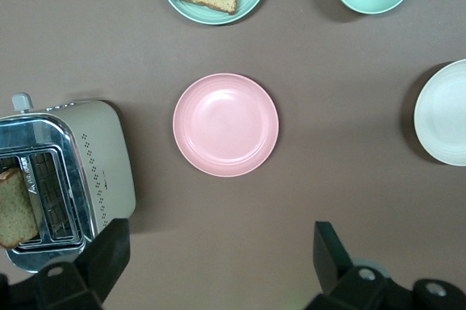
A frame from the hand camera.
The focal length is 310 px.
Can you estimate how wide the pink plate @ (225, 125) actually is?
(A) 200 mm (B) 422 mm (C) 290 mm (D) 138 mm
A
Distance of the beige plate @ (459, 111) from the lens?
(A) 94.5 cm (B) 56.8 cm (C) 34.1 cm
B
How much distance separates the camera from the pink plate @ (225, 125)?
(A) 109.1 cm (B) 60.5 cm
B
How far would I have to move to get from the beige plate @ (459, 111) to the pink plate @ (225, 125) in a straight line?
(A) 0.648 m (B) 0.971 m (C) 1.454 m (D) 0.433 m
D
